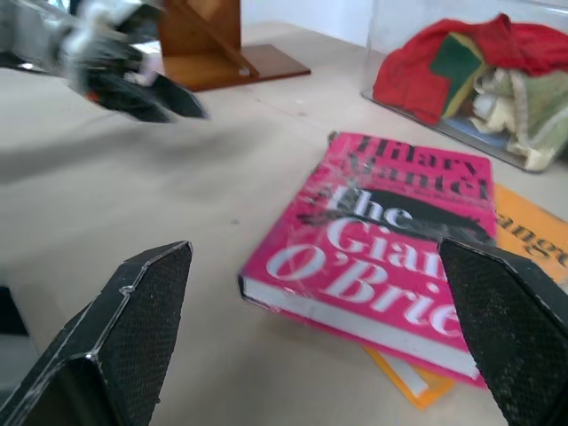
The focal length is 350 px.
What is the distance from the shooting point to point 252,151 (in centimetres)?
41.9

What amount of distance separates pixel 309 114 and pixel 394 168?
0.234 metres

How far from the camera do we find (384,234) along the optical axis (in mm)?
246

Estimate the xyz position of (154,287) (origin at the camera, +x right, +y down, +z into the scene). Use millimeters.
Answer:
(-27, 16, 77)

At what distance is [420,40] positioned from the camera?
45.3 cm

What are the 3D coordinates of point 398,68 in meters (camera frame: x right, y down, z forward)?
(0.168, -0.204, 0.490)

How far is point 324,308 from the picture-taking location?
0.206 m

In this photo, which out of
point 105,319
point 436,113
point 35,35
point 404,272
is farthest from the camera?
point 436,113

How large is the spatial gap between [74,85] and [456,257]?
13.82 inches

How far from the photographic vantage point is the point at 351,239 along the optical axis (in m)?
0.241

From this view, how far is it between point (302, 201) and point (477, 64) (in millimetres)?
320

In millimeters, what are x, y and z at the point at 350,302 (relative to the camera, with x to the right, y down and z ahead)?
(42, 52, 205)

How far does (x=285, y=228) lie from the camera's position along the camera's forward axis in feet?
0.810

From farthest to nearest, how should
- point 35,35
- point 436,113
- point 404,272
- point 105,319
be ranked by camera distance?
point 436,113 > point 35,35 > point 404,272 > point 105,319

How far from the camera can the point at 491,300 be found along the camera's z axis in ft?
0.252

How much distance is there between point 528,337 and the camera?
0.215 ft

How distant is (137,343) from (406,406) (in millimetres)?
198

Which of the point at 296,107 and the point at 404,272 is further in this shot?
the point at 296,107

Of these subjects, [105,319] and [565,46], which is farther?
[565,46]

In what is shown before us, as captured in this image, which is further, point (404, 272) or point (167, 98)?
point (167, 98)

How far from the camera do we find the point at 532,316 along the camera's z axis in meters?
0.064

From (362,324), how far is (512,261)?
140mm
